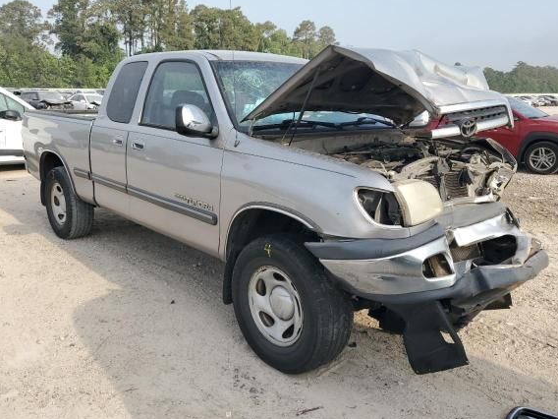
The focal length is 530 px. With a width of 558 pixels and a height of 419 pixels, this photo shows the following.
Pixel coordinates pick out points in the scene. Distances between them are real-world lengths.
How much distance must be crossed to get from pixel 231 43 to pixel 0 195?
488 centimetres

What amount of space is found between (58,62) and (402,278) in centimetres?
6290

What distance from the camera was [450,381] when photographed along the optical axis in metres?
3.26

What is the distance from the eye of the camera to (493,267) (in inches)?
118

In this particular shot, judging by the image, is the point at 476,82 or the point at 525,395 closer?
the point at 525,395

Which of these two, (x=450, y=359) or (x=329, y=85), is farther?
(x=329, y=85)

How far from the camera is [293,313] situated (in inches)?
126

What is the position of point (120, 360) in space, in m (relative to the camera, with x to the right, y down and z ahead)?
(-1.02, 0.97, 3.37)

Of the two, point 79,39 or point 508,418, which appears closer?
point 508,418

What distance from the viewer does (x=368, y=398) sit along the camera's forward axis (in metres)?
3.07

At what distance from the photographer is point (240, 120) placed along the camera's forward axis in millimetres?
3659

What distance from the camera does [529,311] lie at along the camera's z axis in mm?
4228

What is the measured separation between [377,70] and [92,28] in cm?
8223

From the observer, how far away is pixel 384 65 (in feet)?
9.63

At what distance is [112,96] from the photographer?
16.3 ft

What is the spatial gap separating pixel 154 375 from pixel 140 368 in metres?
0.13

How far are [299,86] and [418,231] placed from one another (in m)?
1.15

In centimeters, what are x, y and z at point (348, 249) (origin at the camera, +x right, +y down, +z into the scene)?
(36, 21, 275)

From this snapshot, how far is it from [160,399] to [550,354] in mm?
2565

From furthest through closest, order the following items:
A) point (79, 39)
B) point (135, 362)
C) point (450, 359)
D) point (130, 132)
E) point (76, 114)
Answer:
point (79, 39) → point (76, 114) → point (130, 132) → point (135, 362) → point (450, 359)

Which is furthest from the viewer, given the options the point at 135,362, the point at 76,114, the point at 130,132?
the point at 76,114

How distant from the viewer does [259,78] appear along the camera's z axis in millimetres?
4128

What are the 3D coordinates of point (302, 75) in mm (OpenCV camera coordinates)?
(135, -789, 3133)
